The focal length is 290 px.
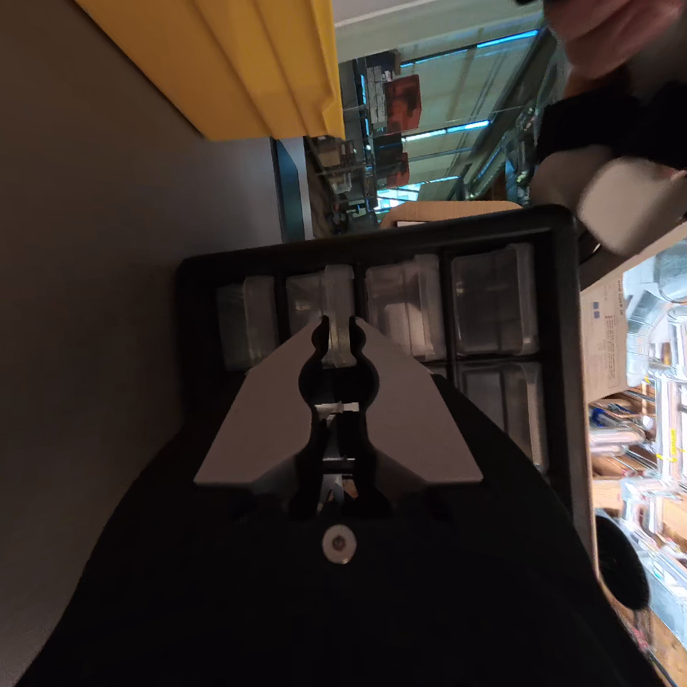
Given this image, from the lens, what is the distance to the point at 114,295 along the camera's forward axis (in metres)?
0.133

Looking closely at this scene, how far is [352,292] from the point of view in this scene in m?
0.161

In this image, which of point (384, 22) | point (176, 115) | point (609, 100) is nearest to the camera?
point (609, 100)

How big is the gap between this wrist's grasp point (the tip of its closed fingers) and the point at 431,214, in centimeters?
29.3

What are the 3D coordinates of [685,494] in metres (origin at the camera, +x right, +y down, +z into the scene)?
(2.730, 1.209, 2.304)

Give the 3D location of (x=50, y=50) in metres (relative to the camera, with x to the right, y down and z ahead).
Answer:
(-0.117, -0.117, 0.115)

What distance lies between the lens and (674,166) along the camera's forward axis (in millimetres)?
110

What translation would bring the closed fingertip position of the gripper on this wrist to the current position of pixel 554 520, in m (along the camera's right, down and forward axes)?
(0.043, 0.048, -0.096)

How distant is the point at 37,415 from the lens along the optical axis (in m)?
0.101

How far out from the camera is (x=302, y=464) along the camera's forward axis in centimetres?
7.0

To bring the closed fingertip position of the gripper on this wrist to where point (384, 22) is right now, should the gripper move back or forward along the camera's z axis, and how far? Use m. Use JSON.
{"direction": "forward", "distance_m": 2.289}

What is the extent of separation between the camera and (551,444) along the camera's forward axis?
0.482ft

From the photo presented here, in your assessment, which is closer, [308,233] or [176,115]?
[176,115]

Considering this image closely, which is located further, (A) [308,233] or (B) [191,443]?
(A) [308,233]

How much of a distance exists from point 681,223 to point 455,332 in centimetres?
10.0

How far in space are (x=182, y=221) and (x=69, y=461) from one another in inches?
5.64

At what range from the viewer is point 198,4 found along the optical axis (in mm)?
127

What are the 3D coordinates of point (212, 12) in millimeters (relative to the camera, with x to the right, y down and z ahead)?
(-59, -150, 130)

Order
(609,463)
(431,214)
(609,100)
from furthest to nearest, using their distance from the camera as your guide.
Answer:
(609,463) → (431,214) → (609,100)

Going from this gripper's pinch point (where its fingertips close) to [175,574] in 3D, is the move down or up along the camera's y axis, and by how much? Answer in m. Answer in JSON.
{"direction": "down", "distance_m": 0.050}

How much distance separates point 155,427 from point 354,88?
398.1 centimetres

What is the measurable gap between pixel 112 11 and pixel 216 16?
46 mm

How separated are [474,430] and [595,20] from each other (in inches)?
5.44

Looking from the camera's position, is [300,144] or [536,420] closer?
[536,420]

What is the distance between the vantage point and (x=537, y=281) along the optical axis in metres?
0.143

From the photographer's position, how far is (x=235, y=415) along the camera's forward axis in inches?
3.15

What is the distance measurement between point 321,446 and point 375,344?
0.082 meters
